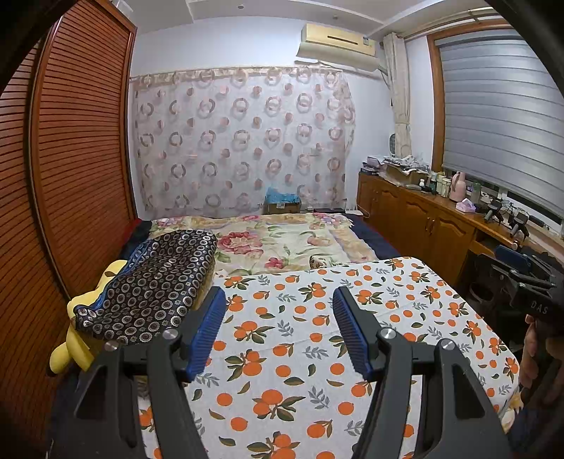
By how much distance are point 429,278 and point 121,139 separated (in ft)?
4.82

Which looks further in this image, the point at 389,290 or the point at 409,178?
the point at 409,178

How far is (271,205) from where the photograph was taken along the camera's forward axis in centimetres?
204.0

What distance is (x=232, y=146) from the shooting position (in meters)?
1.91

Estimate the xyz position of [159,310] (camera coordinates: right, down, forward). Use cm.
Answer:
(-16.2, 10.3, 24.6)

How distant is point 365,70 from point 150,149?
2385 millimetres

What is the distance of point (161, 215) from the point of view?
2011 millimetres

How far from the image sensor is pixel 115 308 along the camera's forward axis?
23.7 cm

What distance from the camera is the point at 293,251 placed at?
110.8 centimetres

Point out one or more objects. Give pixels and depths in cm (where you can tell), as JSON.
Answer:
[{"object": "wooden cabinet", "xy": [422, 226], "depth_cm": 139.2}, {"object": "yellow plush toy", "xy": [80, 338]}, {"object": "slatted wooden wardrobe", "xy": [70, 158]}, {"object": "curtain", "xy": [243, 141], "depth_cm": 190.6}, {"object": "floral blanket", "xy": [282, 240], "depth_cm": 123.1}]

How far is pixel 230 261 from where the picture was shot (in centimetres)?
101.0

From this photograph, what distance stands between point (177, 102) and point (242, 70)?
68.9 centimetres

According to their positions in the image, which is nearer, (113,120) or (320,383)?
(320,383)

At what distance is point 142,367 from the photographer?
5.6cm

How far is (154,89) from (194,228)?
1.53 metres

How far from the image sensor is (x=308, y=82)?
1.74 meters

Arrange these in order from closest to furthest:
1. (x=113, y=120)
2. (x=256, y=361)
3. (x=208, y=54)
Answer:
(x=256, y=361) < (x=113, y=120) < (x=208, y=54)

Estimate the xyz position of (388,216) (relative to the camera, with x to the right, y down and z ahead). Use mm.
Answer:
(1011, -163, 1838)
